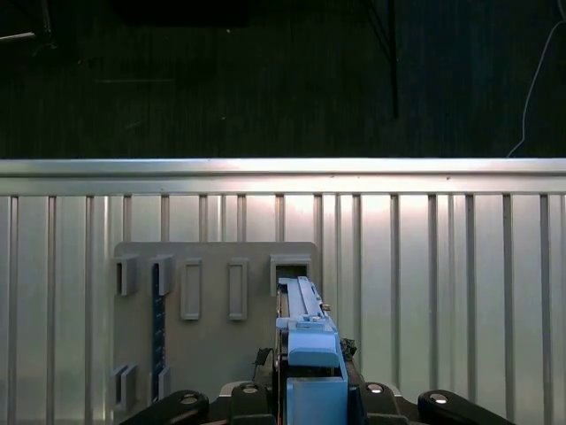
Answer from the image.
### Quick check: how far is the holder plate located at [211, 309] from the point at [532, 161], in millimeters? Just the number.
367

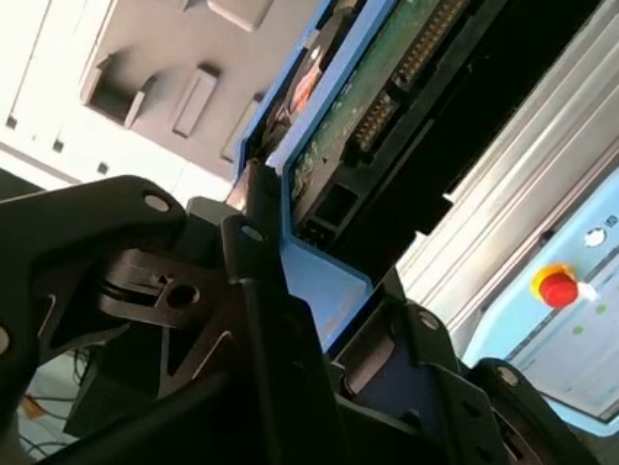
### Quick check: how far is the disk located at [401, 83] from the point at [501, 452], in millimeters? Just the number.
77

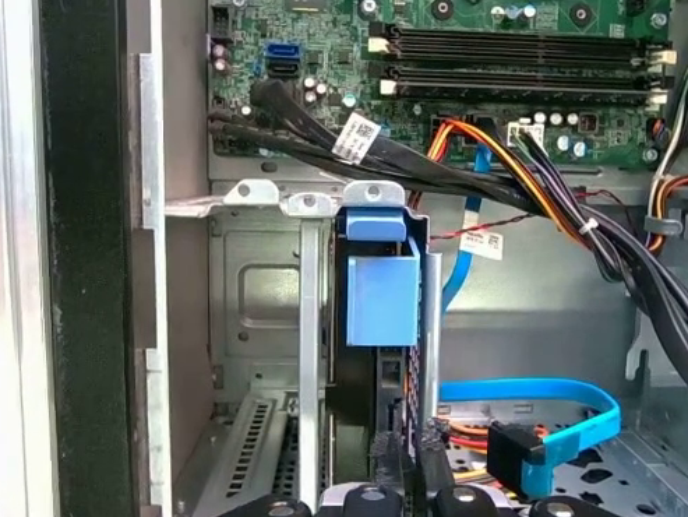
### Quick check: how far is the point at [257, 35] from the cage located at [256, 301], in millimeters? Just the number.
143

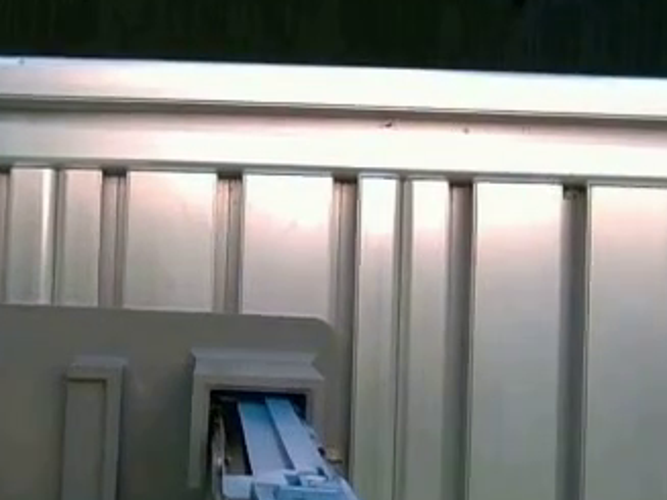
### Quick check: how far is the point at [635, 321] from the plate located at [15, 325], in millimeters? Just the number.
212

